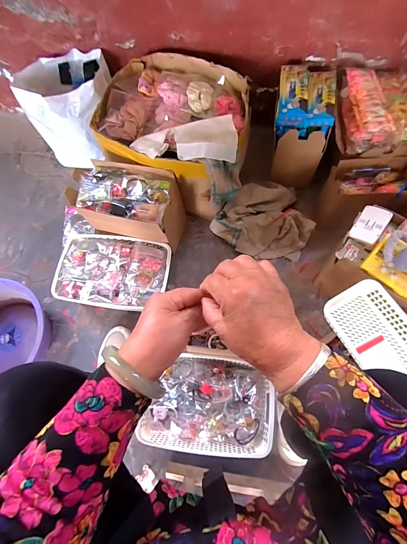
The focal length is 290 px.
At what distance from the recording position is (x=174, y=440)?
2.087 feet

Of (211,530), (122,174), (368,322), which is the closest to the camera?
(211,530)

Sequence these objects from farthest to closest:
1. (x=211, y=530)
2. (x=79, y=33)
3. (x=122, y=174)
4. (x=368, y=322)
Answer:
(x=79, y=33)
(x=122, y=174)
(x=368, y=322)
(x=211, y=530)

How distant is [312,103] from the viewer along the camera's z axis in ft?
2.441

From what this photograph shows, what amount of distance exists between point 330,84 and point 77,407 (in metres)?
0.910

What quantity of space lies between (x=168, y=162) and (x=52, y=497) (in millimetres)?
630

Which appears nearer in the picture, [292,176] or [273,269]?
[273,269]

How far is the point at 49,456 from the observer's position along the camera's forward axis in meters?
0.243

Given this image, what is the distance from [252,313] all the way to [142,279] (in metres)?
0.538

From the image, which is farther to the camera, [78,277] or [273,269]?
[78,277]

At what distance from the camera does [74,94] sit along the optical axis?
775 millimetres

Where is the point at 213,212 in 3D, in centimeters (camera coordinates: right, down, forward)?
(2.9, -17.6, 84.9)

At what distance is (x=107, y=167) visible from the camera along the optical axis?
28.35 inches

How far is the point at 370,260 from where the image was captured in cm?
58.5

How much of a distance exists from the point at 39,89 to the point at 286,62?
69.7 centimetres

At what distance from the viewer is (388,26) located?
712mm

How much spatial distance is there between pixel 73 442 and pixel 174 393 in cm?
44.0

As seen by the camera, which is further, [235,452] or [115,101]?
[115,101]

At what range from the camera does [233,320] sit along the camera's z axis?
25.7cm

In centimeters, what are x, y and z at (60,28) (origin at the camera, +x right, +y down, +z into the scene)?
(-40.0, -67.9, 79.5)

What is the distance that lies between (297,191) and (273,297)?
75.8cm

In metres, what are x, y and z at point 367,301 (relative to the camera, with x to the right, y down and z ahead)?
(0.343, 0.063, 0.596)

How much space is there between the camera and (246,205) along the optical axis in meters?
0.826
